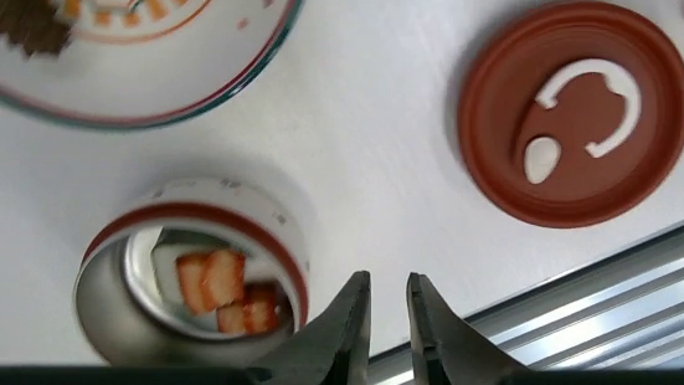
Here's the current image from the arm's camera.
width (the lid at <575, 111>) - 11.8 centimetres
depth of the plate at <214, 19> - 22.7 centimetres
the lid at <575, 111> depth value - 25.5 centimetres
